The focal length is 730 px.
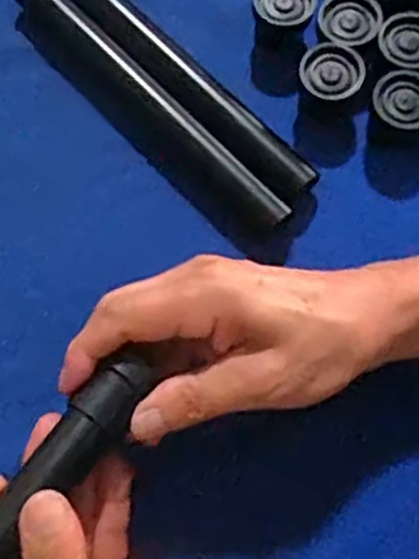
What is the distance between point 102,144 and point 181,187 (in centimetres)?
5.4

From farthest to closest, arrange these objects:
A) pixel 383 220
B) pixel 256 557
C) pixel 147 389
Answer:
1. pixel 383 220
2. pixel 256 557
3. pixel 147 389

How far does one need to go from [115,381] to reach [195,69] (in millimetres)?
196

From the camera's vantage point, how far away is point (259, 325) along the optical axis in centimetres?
30.7

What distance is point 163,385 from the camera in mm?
319

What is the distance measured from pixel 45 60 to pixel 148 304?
8.16 inches

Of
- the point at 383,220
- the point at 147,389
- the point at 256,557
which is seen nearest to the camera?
the point at 147,389

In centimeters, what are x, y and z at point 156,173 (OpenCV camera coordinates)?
(-3.1, -6.1, 41.7)

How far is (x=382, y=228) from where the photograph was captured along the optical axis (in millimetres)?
411

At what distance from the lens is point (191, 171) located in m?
0.410

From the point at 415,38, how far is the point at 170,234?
17.6cm

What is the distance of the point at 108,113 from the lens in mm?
423

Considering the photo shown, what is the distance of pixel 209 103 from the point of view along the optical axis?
41.0 cm

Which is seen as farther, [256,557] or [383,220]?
[383,220]

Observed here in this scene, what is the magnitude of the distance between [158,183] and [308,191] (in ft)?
0.280

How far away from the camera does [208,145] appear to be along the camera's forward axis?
1.329 feet

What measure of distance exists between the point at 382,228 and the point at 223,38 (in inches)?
5.97

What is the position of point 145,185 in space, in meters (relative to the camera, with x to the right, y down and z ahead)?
(-0.037, -0.055, 0.417)

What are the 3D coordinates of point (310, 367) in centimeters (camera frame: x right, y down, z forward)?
(4.2, 3.7, 31.4)

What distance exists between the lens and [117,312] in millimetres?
309

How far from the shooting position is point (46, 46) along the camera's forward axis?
1.424 ft

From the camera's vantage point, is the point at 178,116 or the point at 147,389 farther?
the point at 178,116
